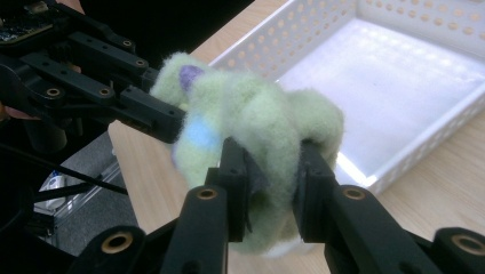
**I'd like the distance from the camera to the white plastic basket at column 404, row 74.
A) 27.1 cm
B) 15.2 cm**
A)

